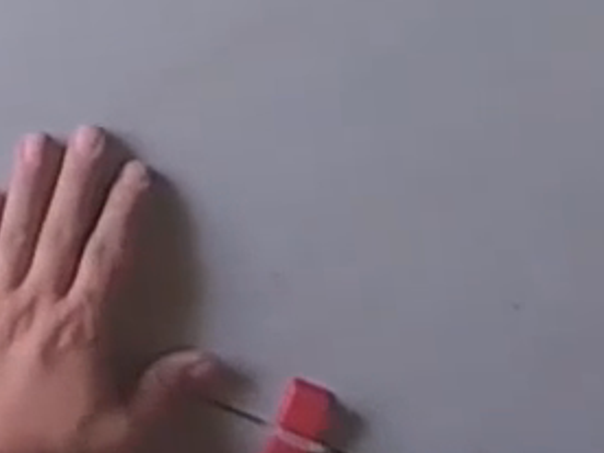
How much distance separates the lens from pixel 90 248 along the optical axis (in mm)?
639

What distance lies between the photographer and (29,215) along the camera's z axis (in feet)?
2.104

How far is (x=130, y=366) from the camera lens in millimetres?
658

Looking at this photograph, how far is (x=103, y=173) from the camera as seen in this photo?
64.9 cm

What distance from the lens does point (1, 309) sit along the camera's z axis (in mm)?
630
